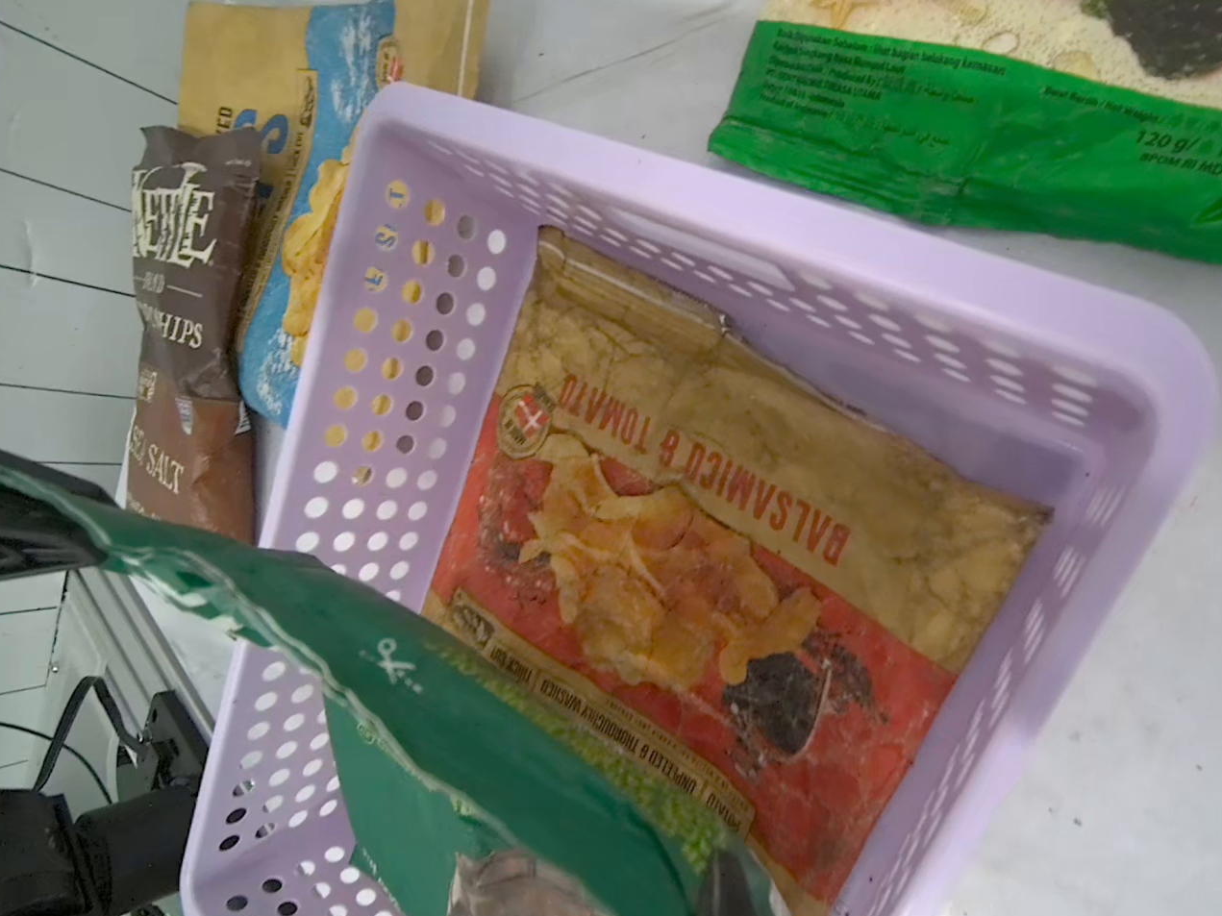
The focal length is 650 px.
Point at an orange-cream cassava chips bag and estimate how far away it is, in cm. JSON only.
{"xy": [716, 564], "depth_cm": 23.6}
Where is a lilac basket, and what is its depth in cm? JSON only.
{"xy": [1101, 372], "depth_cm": 11.8}
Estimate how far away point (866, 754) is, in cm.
20.6
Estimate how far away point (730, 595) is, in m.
0.234
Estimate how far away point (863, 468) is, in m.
0.201
